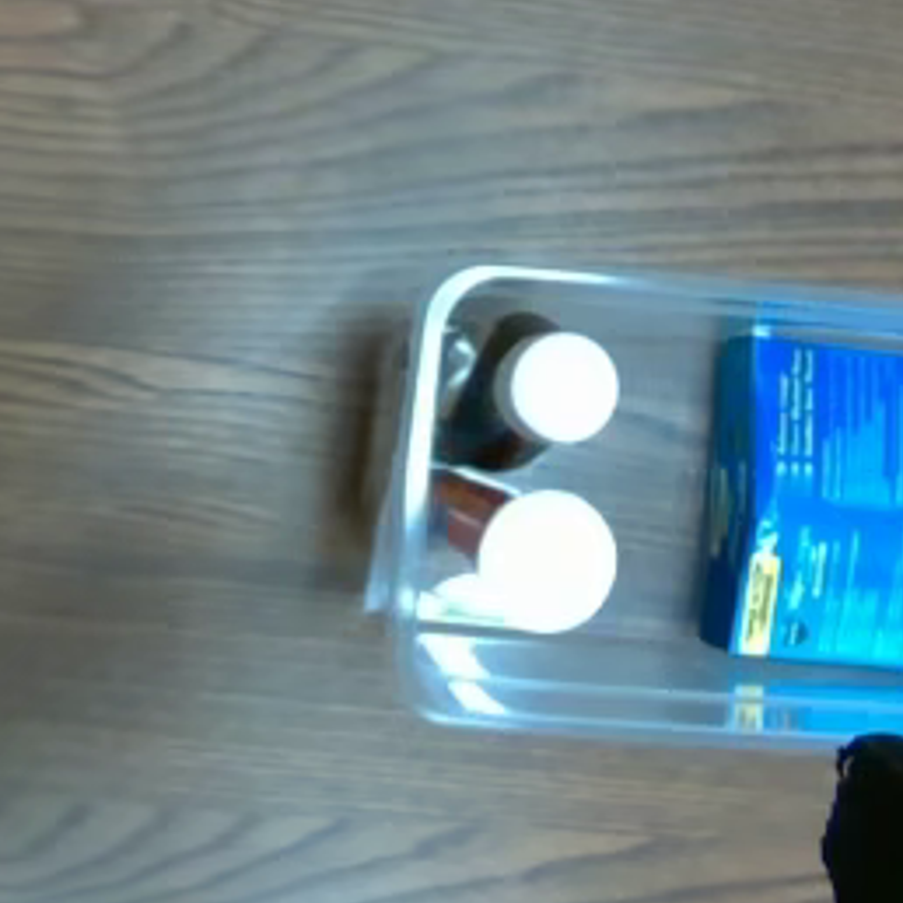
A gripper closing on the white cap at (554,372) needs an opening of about 3 cm.
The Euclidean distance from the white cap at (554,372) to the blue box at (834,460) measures 15 cm.
